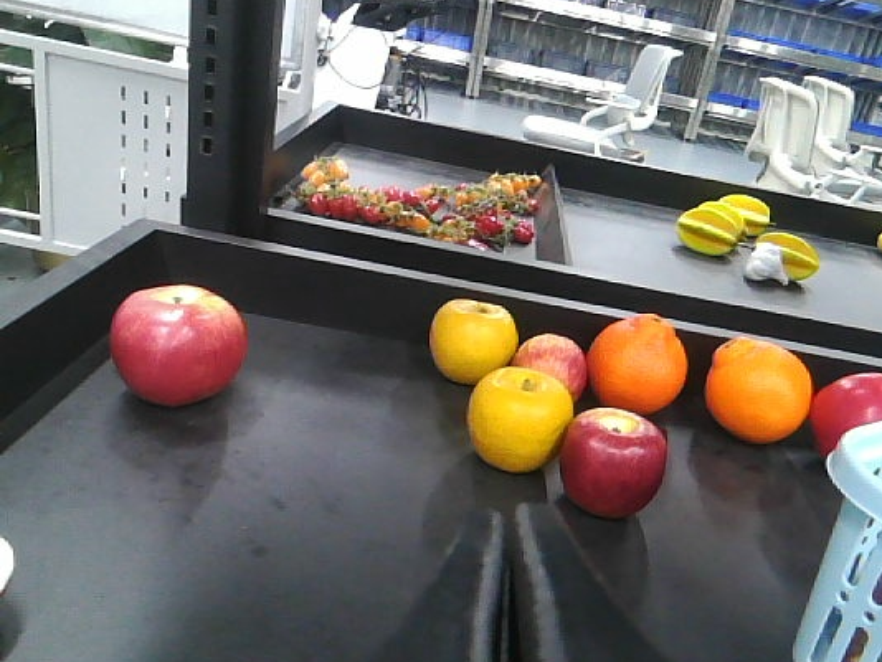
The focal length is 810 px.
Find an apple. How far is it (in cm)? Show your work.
Pixel: (177, 335)
Opposite edges: (179, 284), (179, 405)
Span in the image = 405 − 284 = 121 px
Real span ≈ 9.2 cm
Distance = focal length × real span / span in the image = 810 × 9.2 / 121 = 61.6 cm
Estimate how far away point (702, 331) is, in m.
0.829
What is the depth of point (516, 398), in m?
0.628
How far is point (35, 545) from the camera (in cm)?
47.0
